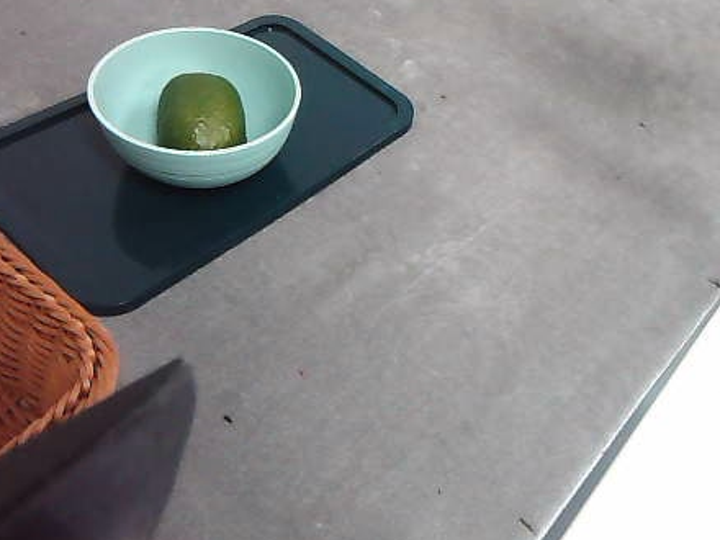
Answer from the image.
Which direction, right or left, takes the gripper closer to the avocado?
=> Left.
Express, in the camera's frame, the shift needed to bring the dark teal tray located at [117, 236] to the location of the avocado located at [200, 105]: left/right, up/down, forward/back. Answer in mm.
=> Right by 36 millimetres, up by 82 millimetres and forward by 35 millimetres.
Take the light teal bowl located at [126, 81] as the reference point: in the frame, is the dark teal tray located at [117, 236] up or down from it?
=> Down.
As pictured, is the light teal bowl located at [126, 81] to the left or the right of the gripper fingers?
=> Left.
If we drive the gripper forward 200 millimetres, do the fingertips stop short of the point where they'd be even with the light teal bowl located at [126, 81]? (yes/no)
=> Yes.
